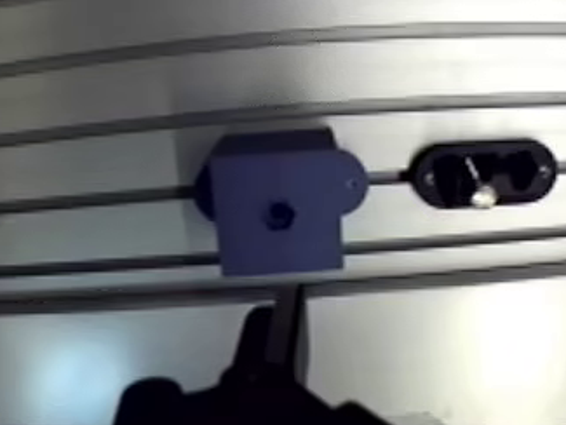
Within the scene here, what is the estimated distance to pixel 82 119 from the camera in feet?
1.477

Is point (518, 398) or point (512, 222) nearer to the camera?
point (512, 222)

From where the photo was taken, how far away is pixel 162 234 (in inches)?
18.65

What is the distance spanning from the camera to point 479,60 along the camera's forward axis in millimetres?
433

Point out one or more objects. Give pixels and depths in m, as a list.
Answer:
- blue block (277,204): 0.400 m
- black oval holder (485,175): 0.425 m

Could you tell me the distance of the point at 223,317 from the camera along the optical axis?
1.577 feet

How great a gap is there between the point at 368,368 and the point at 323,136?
185 millimetres

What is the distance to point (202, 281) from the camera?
1.592 feet

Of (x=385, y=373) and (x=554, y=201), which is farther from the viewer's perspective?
(x=385, y=373)

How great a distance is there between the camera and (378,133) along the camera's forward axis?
0.450 metres

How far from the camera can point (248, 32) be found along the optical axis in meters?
0.432

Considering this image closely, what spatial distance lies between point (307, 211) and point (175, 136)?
0.118 metres

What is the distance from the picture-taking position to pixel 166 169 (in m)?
0.460

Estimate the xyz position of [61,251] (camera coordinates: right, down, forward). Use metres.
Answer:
(-0.165, 0.029, 0.479)

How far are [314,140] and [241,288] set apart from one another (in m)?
0.132

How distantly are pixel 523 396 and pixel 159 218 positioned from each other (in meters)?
0.314

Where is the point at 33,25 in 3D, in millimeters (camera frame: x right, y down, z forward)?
(-176, -129, 431)
